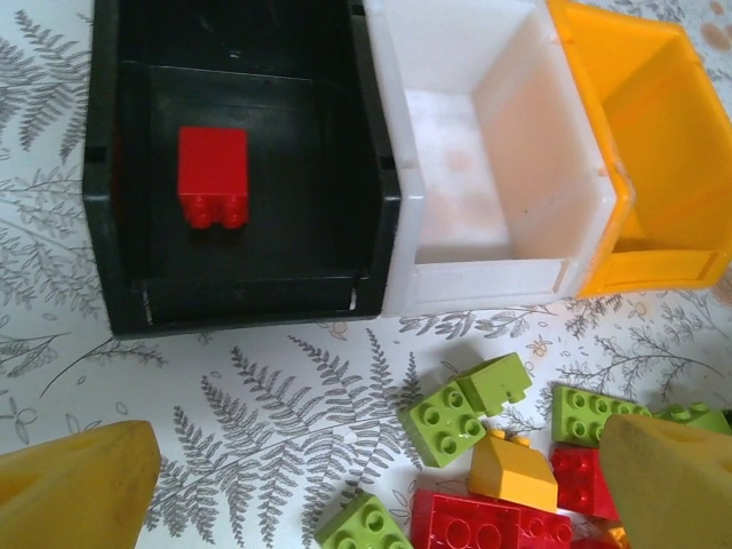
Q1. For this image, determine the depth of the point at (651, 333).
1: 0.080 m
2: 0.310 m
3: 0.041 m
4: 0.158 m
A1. 2

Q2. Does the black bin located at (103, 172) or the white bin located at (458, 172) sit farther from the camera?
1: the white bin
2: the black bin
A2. 1

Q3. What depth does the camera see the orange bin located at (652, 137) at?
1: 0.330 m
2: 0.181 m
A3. 1

